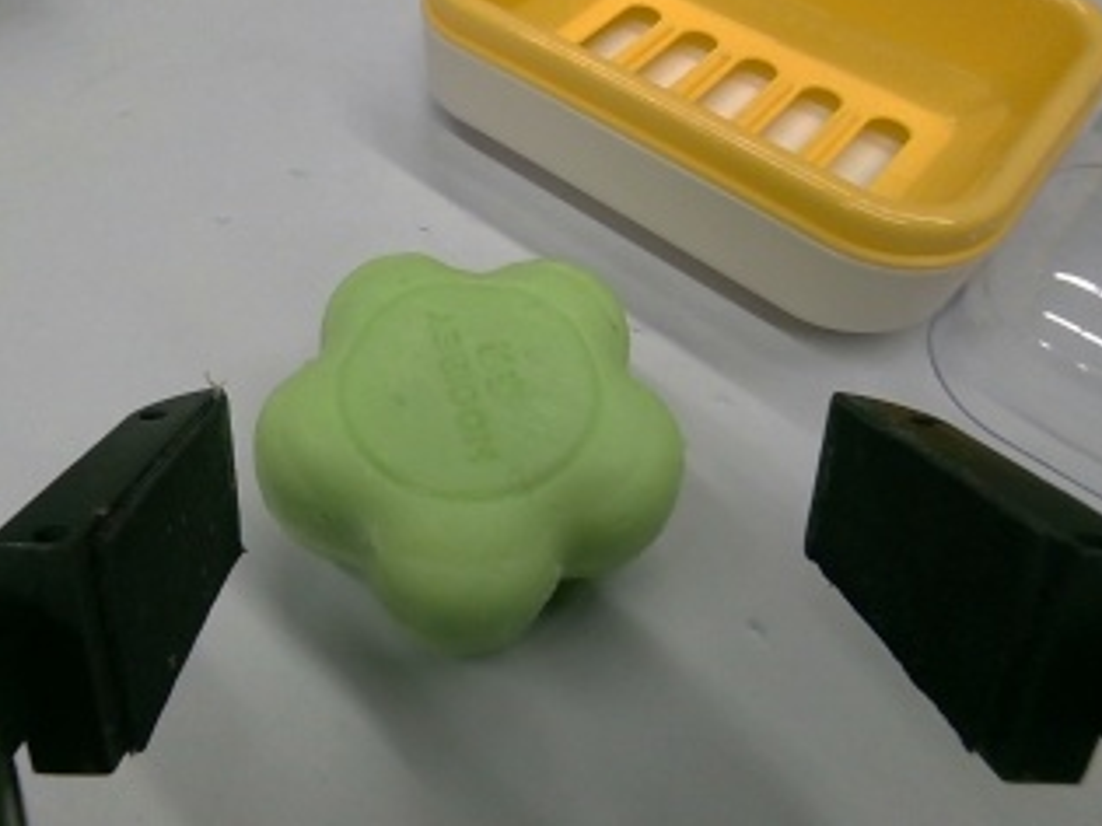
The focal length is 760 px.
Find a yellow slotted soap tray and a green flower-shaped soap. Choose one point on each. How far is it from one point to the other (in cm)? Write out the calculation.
Yellow slotted soap tray: at (785, 106), depth ≈ 18.3 cm
Green flower-shaped soap: at (470, 446), depth ≈ 10.5 cm
Gap across the image ≈ 11.0 cm
Depth gap = 18.3 - 10.5 = 7.8 cm
Distance = sqrt(gap across the image^2 + depth gap^2) = sqrt(11.0^2 + 7.8^2) = 13.5 cm
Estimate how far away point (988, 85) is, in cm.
17.2
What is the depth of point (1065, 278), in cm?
16.3
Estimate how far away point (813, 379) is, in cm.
15.2
